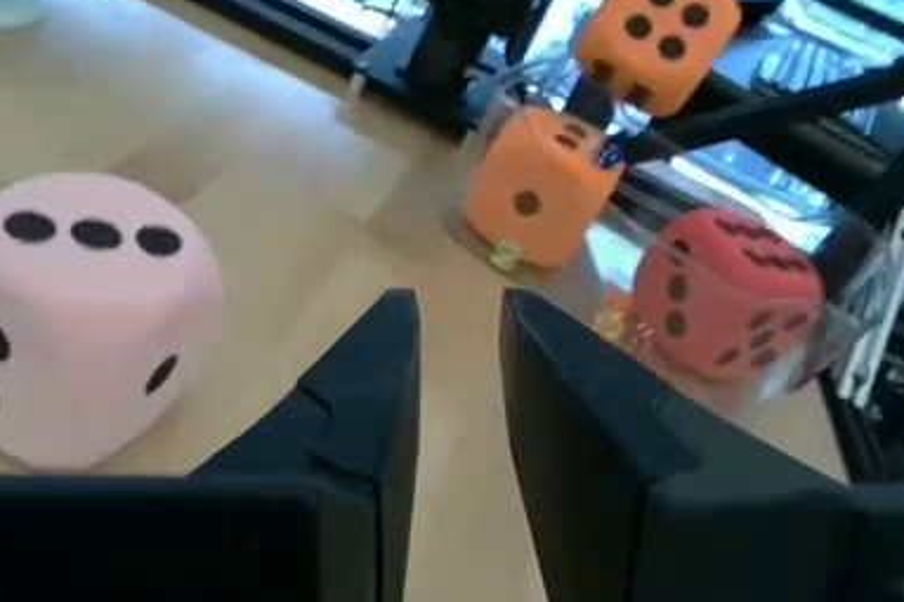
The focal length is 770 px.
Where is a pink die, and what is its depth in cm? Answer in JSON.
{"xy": [71, 303], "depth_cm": 24.3}
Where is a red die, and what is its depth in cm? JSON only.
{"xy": [728, 279], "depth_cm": 45.7}
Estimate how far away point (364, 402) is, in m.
0.072
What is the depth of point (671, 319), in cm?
47.9
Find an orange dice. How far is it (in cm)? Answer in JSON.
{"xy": [664, 24], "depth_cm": 49.9}
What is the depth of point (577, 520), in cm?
7.4
